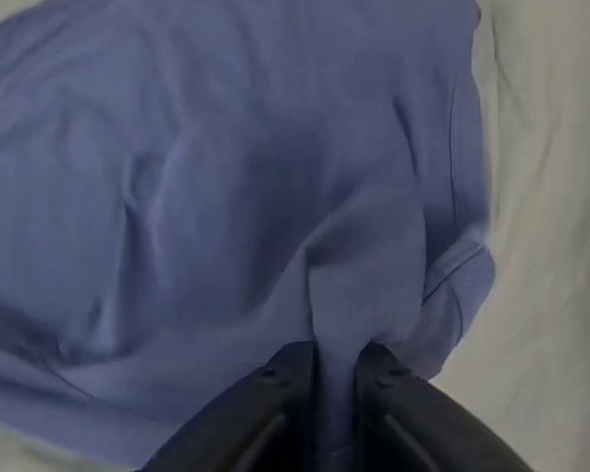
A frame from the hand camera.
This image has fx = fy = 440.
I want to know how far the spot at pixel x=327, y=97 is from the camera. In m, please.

~0.229 metres

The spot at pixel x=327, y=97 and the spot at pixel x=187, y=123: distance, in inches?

~3.3 inches

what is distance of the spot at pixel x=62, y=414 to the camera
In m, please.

~0.185 metres

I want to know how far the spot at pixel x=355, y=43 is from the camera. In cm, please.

~23.9 centimetres

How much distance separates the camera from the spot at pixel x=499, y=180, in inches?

~8.0 inches

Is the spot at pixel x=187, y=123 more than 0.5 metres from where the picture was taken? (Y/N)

N

